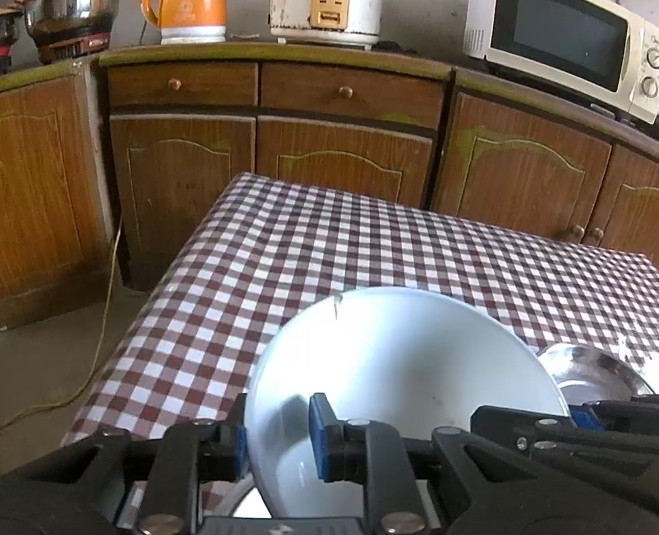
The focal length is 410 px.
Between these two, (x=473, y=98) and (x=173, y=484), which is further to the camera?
(x=473, y=98)

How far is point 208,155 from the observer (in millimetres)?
858

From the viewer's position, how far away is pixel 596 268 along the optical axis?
635mm

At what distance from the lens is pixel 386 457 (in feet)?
0.272

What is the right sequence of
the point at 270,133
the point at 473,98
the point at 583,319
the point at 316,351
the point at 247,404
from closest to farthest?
the point at 247,404
the point at 316,351
the point at 583,319
the point at 473,98
the point at 270,133

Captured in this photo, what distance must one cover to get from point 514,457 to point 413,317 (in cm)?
9.8

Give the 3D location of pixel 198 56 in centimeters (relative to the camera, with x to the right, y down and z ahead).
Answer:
(-25.7, -44.9, 74.1)

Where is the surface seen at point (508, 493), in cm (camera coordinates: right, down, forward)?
(3.6, 4.2, 6.4)

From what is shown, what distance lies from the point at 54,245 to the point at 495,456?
109.2cm

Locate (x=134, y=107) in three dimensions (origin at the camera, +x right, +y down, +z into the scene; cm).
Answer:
(-43.5, -38.1, 81.2)

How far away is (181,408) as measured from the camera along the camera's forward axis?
0.311 meters

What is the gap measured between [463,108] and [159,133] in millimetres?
653

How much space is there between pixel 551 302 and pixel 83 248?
1054 millimetres

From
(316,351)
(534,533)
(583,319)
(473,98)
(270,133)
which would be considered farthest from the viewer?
(270,133)

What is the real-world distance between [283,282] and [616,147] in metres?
0.774

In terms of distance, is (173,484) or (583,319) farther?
(583,319)

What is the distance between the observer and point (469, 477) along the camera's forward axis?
7.2 cm

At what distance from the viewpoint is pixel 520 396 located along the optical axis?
157 mm

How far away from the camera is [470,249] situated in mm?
606

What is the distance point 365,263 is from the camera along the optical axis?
539 millimetres

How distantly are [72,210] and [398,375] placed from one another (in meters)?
0.982

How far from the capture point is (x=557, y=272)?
0.597 m

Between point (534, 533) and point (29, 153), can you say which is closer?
point (534, 533)
